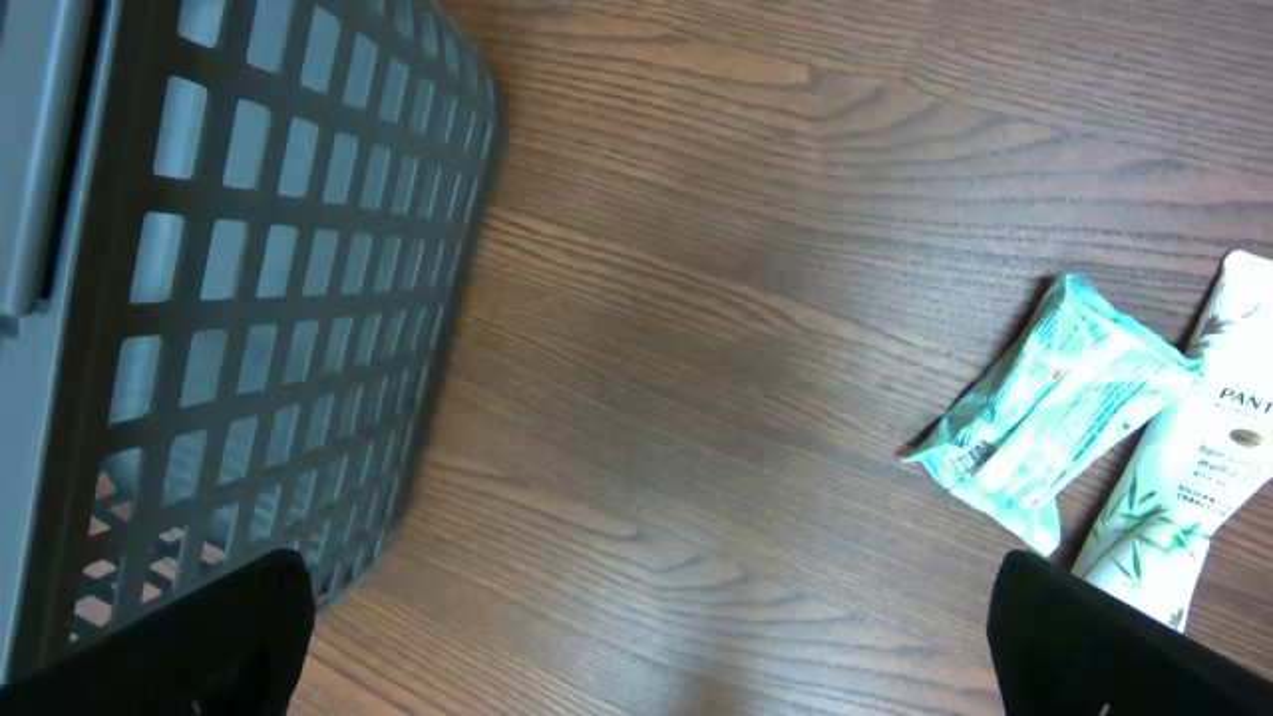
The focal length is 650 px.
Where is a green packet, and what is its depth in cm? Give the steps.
Position in the image: (1089, 374)
Opposite edges: (976, 508), (1133, 321)
Span in pixels = √((1133 − 976)² + (508 − 321)²) = 244 px
True span ≈ 11.5 cm
Distance from the camera = focal length × true span / span in pixels = 650 × 11.5 / 244 = 30.6 cm
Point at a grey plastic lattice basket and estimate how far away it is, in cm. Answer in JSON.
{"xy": [275, 128], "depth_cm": 20.0}
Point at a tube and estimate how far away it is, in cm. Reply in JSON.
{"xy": [1200, 468], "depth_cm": 29.0}
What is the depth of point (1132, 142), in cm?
31.6
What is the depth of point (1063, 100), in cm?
32.2
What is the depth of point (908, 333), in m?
0.351
